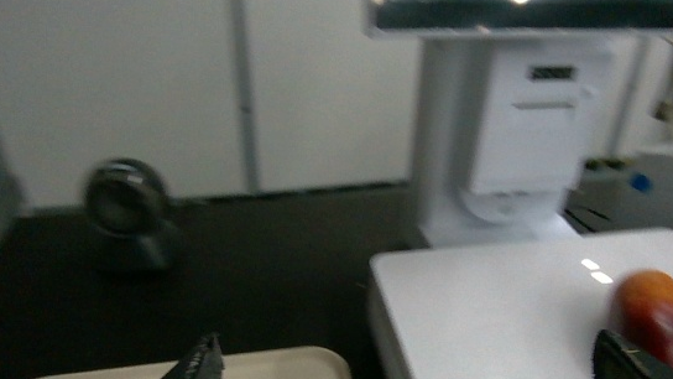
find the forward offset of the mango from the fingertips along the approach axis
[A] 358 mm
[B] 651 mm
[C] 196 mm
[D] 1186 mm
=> [C] 196 mm
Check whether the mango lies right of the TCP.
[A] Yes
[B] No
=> [A] Yes
